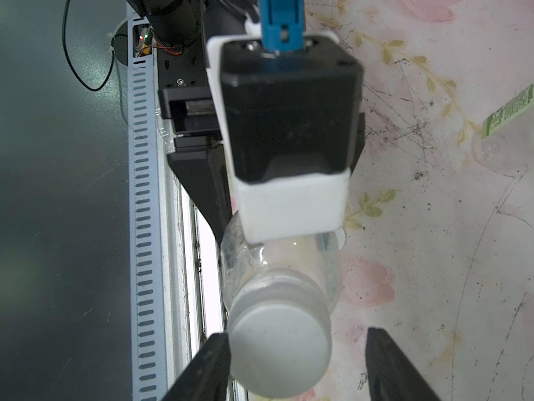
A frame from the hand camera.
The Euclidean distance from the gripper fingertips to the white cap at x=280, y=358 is 0.8 cm.
